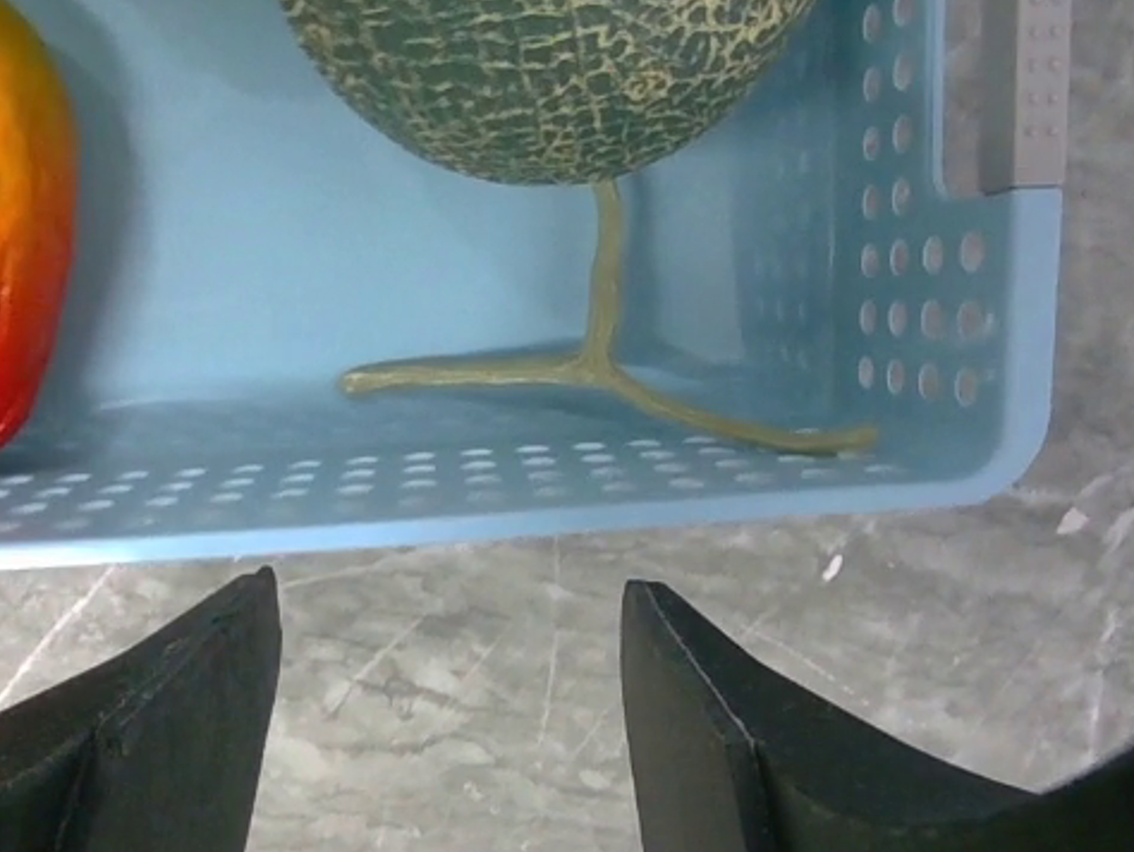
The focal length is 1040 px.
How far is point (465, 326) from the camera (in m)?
0.287
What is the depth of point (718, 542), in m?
0.306
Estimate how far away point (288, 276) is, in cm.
28.2
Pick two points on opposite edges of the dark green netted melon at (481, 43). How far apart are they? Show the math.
Actual size ≈ 9.4 cm
Opposite edges: (300, 43), (785, 43)
Size in the image = 785 - 300 = 485 px
